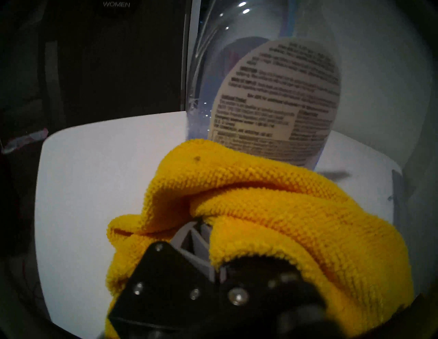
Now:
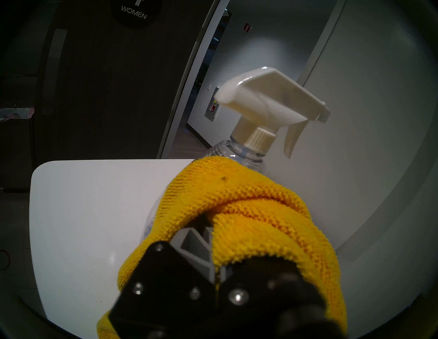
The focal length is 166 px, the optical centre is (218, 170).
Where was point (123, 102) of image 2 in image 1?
[132, 94]
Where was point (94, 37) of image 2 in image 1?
[85, 38]
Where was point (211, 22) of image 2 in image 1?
out of view
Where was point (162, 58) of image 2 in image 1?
[157, 38]
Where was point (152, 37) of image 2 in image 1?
[141, 21]
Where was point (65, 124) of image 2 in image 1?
hidden
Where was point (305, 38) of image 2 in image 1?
out of view
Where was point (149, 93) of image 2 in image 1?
[155, 78]
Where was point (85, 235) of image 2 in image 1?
[111, 177]
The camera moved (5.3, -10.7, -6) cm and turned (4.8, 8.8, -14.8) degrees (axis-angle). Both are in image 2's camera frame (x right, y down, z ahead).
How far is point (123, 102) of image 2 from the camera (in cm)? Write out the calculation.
Same point in image 1: (132, 94)
Lens distortion: too large to triangulate
Depth by eye ≈ 102.0 cm
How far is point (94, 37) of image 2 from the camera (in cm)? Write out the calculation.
Same point in image 1: (85, 38)
Lens distortion: too large to triangulate
Depth by eye ≈ 68.8 cm
